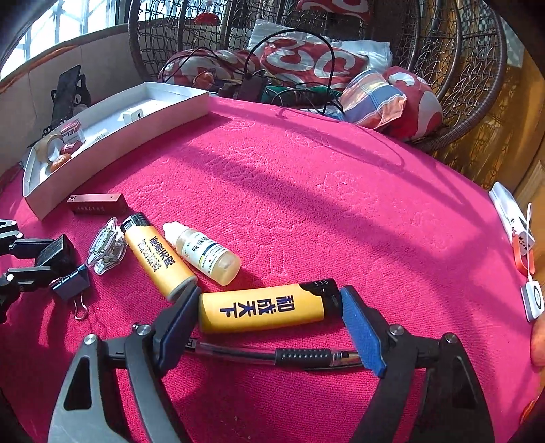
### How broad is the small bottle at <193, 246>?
roughly 19 mm

